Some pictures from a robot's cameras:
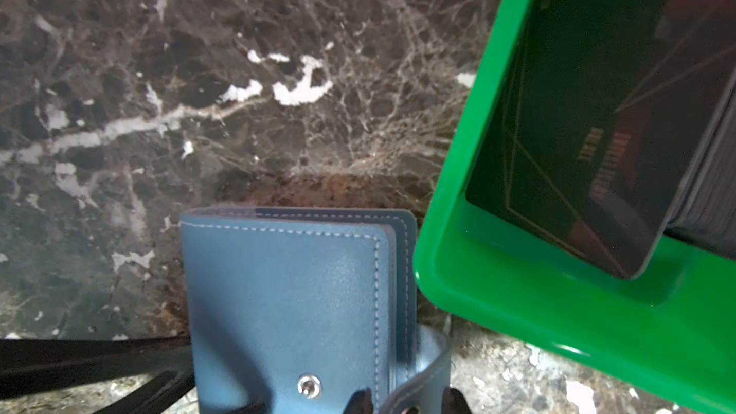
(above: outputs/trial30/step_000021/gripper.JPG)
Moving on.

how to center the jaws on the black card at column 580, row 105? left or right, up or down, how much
Right: 46mm / up: 70mm.
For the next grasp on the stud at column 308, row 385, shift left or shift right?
Left.
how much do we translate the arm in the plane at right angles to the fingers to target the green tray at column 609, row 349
Right: 50mm / up: 23mm.
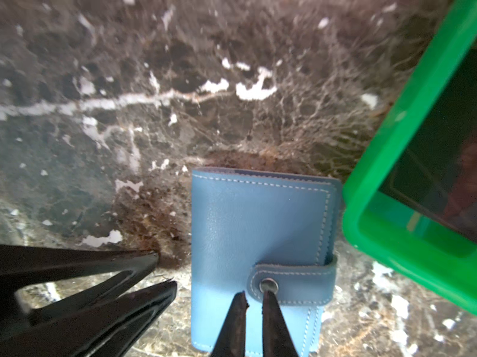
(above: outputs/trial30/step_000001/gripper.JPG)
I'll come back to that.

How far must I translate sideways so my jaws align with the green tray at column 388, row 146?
Right: 46mm.
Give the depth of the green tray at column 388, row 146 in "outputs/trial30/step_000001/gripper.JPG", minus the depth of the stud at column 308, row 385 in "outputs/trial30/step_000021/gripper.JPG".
-46mm.
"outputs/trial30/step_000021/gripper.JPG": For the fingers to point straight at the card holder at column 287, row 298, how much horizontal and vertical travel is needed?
Left: 35mm / up: 16mm.
